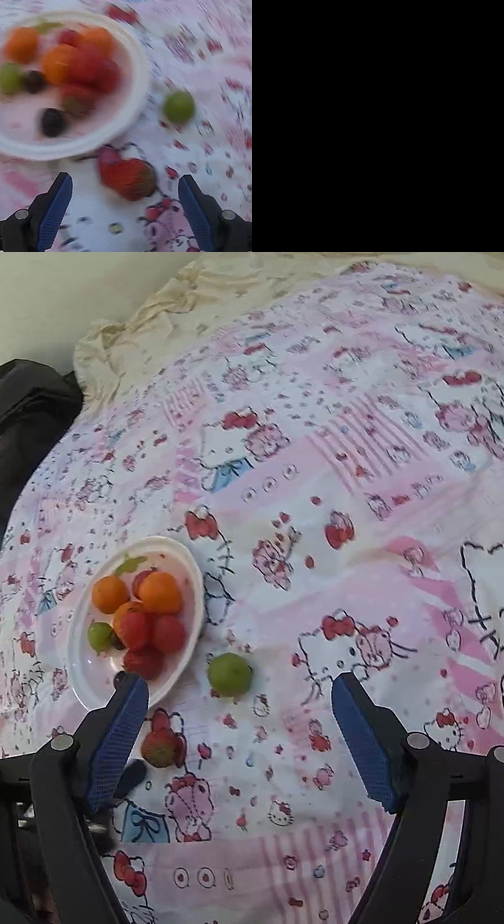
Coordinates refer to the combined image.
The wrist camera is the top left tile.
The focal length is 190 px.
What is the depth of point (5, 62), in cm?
18.0
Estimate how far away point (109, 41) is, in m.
0.18
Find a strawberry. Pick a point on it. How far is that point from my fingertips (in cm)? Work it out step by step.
Where the fingertips would meet: pixel (124, 177), depth ≈ 13.1 cm
Strawberry: pixel (127, 178), depth ≈ 13.6 cm
Ahead = object depth - fingertip depth = 13.6 - 13.1 = 0.5 cm
Right of the fingertips ≈ 0.2 cm
Down from the fingertips ≈ 0.2 cm
Total distance = √(ahead² + right² + down²) = √(0.5² + 0.2² + 0.2²) = 0.6 cm
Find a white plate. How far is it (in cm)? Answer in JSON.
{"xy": [132, 103], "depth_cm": 16.9}
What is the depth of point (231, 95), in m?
0.20
